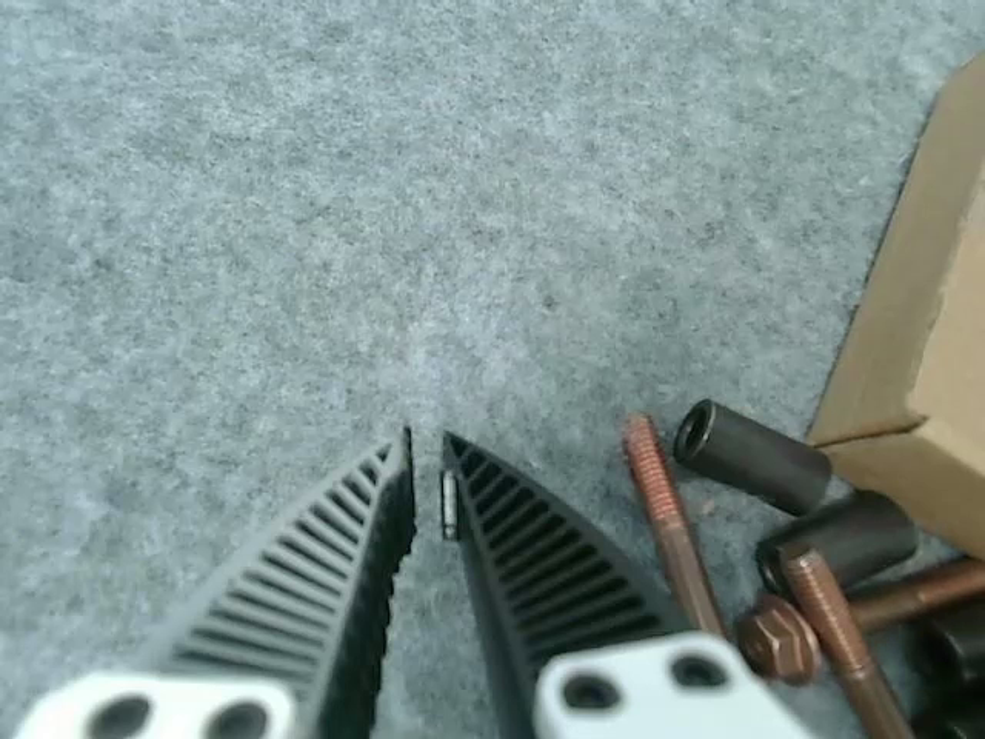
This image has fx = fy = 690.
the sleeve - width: 1.6 cm.
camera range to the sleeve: 16.1 cm.
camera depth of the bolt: 16.0 cm.
